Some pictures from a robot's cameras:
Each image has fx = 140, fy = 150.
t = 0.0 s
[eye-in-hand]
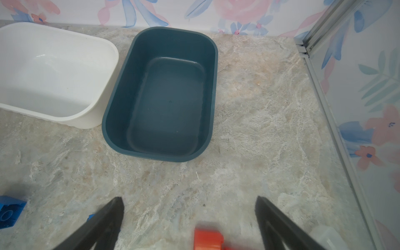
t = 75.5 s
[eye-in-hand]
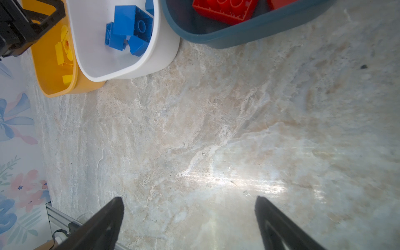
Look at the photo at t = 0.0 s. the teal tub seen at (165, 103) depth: 29.1 cm
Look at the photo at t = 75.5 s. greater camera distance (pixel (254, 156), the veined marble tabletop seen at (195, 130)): The veined marble tabletop seen at (195, 130)
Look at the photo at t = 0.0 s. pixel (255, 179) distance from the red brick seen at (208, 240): 12.0 cm
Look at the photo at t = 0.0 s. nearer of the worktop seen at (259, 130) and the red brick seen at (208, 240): The red brick
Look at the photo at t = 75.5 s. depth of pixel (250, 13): 14.4 cm
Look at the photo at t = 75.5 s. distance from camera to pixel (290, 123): 15.4 cm
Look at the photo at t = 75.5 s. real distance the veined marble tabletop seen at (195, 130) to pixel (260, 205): 13.7 cm
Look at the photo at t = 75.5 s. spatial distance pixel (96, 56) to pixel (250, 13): 23.5 cm
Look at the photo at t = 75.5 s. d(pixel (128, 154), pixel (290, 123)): 27.9 cm
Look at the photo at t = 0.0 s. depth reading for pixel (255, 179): 25.0 cm
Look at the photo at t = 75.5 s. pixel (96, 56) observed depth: 23.3 cm
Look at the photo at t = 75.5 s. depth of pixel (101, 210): 8.4 cm
